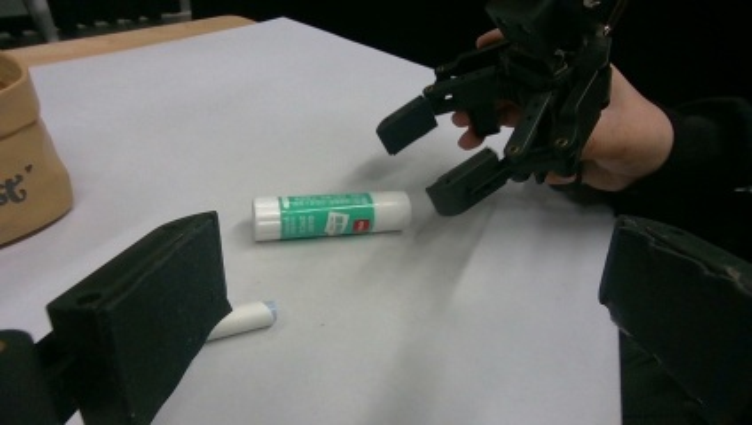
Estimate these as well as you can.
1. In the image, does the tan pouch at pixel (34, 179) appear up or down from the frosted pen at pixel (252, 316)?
up
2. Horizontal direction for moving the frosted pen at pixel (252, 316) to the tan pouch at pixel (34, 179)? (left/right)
left
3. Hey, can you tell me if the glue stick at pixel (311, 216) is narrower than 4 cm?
yes
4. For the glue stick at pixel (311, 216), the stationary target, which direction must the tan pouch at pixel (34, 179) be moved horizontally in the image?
right
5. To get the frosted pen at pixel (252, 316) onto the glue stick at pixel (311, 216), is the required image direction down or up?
up
